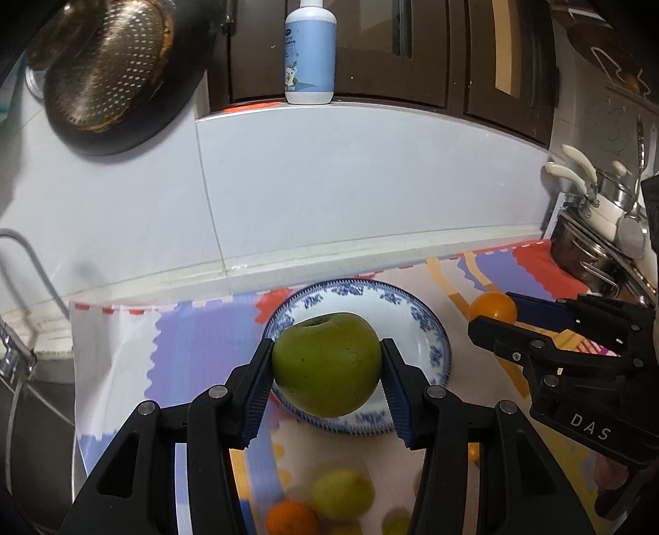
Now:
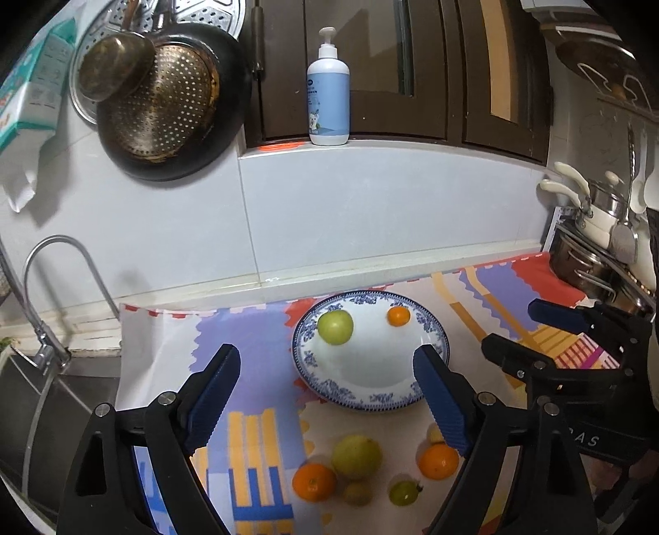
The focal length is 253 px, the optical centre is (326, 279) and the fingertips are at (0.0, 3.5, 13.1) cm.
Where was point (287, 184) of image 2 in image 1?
[256, 152]
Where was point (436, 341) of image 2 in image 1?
[435, 342]
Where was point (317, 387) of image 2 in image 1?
[291, 404]
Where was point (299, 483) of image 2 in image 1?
[275, 527]
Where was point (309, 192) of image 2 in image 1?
[282, 162]
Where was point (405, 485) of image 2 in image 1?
[401, 524]
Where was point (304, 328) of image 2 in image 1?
[276, 326]
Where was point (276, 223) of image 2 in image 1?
[242, 200]
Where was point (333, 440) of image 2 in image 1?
[313, 470]
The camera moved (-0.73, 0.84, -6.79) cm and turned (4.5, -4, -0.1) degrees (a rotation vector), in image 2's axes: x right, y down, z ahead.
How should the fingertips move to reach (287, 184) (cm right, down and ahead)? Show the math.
In image 1: (256, 152)
Lens distortion: too large to triangulate
Estimated depth ≈ 33.1 cm
Right of the camera ≈ -5.4 cm
Down from the camera ≈ -13.2 cm
From the fingertips = (right, down, depth) - fingertips = (-5.4, -13.2, 33.1) - (0.0, 3.5, 13.1) = (-5.4, -16.7, 20.0) cm
Would the fingertips close on that exact spot? no
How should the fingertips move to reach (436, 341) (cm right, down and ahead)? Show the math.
In image 1: (435, 342)
Lens distortion: small
Without the rotation = (435, 342) rotated by (-4.5, 4, 0.1) degrees = (459, 366)
Parallax in y = 366 - 341 = 25 px
Pixels from centre = 366 - 279 = 87 px
Depth = (focal length * move down - pixels from centre * move ahead) / parallax = (253 * 0.84 - 87 * (-6.79)) / 25 = (212.52 - (-590.73)) / 25 = 803.25 / 25 = 32.1 cm
Right of the camera ≈ 15.4 cm
Down from the camera ≈ 8.7 cm
From the fingertips = (right, down, depth) - fingertips = (15.4, 8.7, 32.1) - (0.0, 3.5, 13.1) = (15.4, 5.2, 19.0) cm
Would the fingertips close on that exact spot? no
